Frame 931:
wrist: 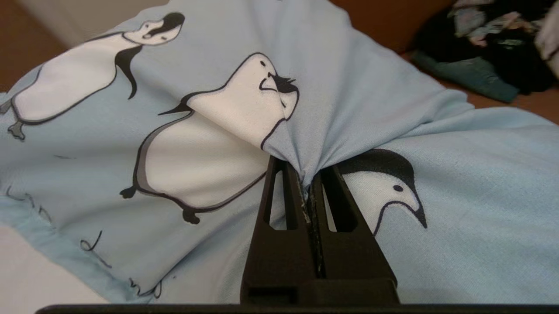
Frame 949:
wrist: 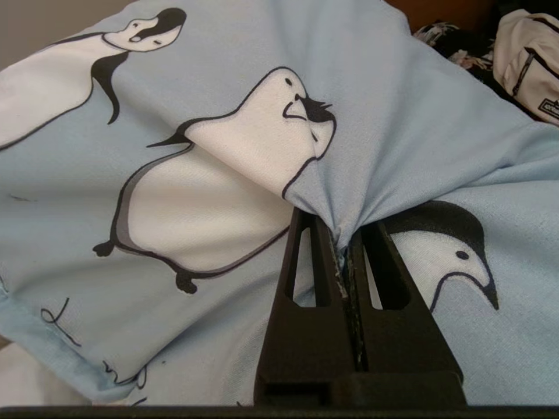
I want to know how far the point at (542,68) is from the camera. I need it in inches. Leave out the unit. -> 26.6
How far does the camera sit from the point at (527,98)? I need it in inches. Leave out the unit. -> 27.9
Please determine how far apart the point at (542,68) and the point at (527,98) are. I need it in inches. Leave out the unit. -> 2.3
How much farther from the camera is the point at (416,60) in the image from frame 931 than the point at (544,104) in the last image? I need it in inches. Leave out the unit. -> 4.5
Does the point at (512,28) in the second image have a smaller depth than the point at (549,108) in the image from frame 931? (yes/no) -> no
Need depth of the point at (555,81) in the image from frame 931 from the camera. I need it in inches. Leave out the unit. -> 25.2
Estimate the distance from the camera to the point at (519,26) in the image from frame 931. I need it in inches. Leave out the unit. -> 26.1
